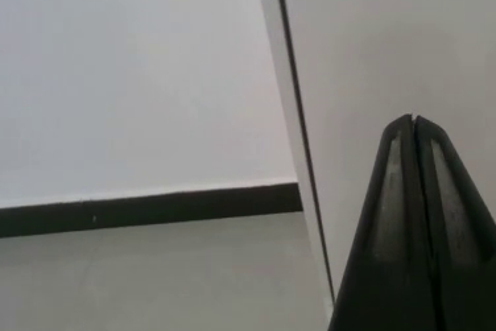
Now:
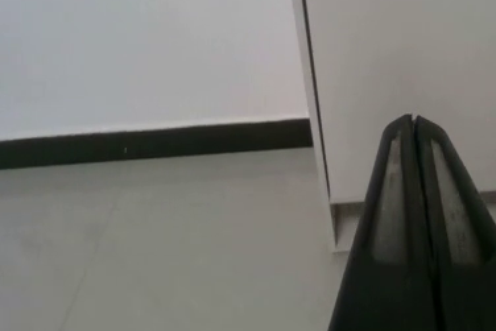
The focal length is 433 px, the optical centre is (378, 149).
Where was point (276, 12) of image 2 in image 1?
[266, 69]
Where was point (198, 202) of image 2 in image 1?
[177, 285]
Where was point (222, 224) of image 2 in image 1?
[204, 316]
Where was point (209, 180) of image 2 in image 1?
[190, 255]
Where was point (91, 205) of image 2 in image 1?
[51, 288]
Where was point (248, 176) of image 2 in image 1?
[237, 250]
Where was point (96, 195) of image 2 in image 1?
[58, 276]
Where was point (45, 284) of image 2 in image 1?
out of view
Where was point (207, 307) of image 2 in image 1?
out of view
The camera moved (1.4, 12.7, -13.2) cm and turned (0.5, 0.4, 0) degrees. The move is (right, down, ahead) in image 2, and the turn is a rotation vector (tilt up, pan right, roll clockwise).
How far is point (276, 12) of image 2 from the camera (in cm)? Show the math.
In image 1: (266, 69)
Lens distortion: small
Corrected for the turn = (266, 69) rotated by (-0.5, -0.4, 0) degrees = (263, 73)
Parallax in y = 73 - 12 = 61 px
Pixels from centre = 73 - 149 = -76 px
Depth = (focal length × move down - pixels from centre × move ahead) / parallax = (433 × 12.7 - (-76) × (-13.2)) / 61 = (5499.1 - 1003.2) / 61 = 4495.9 / 61 = 73.7 cm
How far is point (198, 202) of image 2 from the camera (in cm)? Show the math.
In image 1: (177, 285)
Lens distortion: small
Corrected for the turn = (177, 285) rotated by (-0.5, -0.4, 0) degrees = (173, 290)
Parallax in y = 290 - 202 = 88 px
Pixels from centre = 290 - 149 = 141 px
Depth = (focal length × move down - pixels from centre × move ahead) / parallax = (433 × 12.7 - 141 × (-13.2)) / 88 = (5499.1 - (-1861.2)) / 88 = 7360.3 / 88 = 83.6 cm
